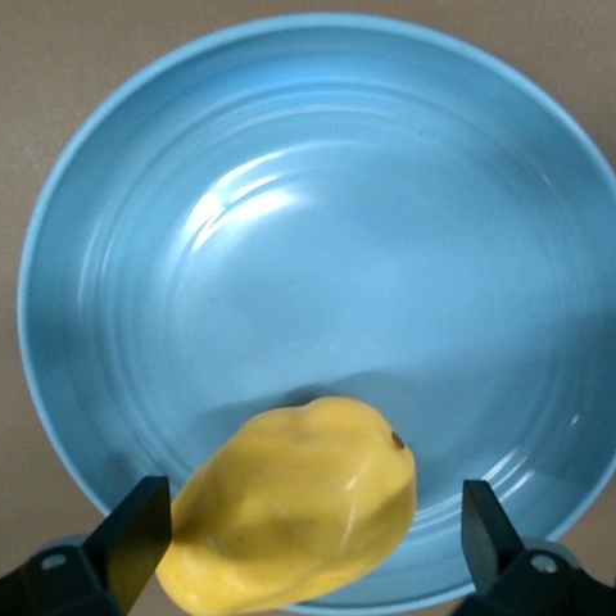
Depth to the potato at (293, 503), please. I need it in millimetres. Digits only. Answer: 133
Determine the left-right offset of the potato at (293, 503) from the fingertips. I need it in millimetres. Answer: left 6
